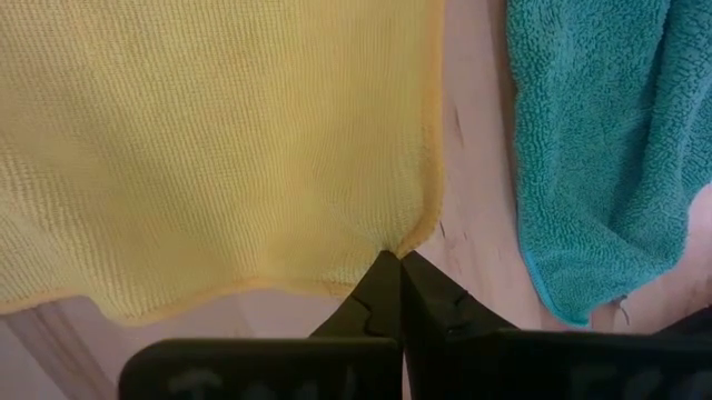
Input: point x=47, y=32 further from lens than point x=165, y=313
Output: no
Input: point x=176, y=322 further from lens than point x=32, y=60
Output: yes
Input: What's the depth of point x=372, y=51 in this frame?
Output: Seen from the camera, point x=372, y=51 lies at a depth of 14.8 cm.
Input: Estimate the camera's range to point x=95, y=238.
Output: From the look of it, point x=95, y=238 is 14.0 cm from the camera.
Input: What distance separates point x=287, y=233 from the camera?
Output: Looking through the camera, point x=287, y=233 is about 15.8 cm away.
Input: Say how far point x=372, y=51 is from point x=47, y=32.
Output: The real-world distance between point x=372, y=51 and point x=47, y=32 is approximately 11.5 cm.
